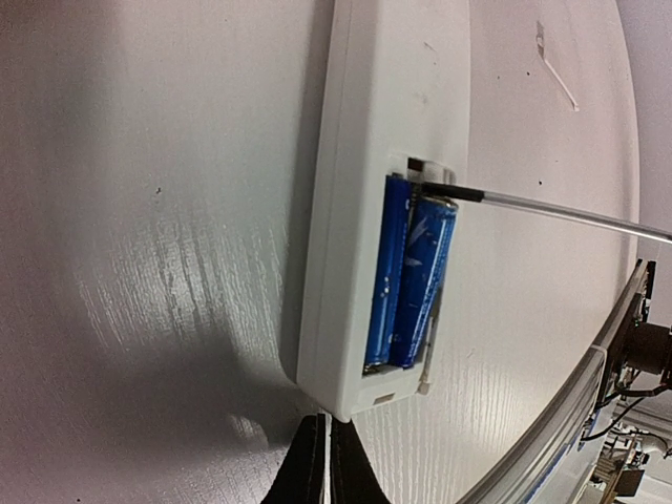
From the camera's viewpoint, the farther of the point at (x=128, y=362) and the point at (x=513, y=188) is the point at (x=513, y=188).
From the camera's viewpoint, the farther of the point at (x=481, y=75) and the point at (x=281, y=454) is the point at (x=481, y=75).
Along the camera's viewing axis, the point at (x=337, y=222) is 7.4 cm out.
